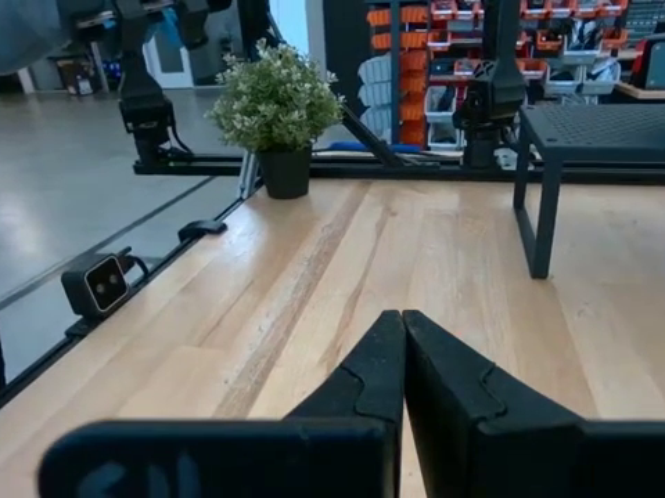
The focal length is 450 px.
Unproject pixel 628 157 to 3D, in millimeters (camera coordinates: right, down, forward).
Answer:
(255, -79, 368)

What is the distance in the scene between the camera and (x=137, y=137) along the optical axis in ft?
2.74

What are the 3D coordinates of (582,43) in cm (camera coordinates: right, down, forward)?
(116.5, -95.8, 200.0)

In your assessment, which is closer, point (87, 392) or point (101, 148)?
point (87, 392)

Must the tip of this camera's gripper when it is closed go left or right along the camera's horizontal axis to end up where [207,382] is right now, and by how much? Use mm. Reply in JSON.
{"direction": "left", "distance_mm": 112}

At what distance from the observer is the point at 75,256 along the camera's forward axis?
8.288 feet

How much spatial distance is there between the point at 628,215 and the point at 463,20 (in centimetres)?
201.4

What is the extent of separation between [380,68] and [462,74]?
0.66 m

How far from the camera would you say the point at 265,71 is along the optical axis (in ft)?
1.95

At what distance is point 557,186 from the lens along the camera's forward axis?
1.288ft

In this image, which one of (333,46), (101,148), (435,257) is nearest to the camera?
(435,257)

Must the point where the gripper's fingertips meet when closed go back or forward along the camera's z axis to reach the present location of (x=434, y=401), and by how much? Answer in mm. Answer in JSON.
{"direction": "back", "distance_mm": 35}

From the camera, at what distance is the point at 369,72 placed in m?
2.77

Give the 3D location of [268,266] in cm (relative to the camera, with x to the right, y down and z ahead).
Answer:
(-7.2, 1.9, 50.5)

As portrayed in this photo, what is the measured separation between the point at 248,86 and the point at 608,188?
55.2cm

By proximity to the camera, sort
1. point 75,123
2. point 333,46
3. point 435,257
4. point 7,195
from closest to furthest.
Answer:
1. point 435,257
2. point 7,195
3. point 333,46
4. point 75,123

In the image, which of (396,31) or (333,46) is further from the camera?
(333,46)

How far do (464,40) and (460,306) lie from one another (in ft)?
7.26

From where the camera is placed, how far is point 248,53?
2.286 feet

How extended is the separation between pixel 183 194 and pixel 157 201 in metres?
0.20

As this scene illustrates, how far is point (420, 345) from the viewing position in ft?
0.27

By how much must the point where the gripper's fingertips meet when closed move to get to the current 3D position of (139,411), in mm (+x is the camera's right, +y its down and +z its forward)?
(-154, 97, 214)

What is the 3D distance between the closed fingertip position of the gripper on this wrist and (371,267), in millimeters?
381

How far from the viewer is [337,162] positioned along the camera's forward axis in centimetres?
80.8

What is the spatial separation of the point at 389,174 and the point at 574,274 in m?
0.38

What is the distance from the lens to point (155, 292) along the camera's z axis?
0.47 meters

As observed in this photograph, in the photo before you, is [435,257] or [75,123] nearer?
[435,257]
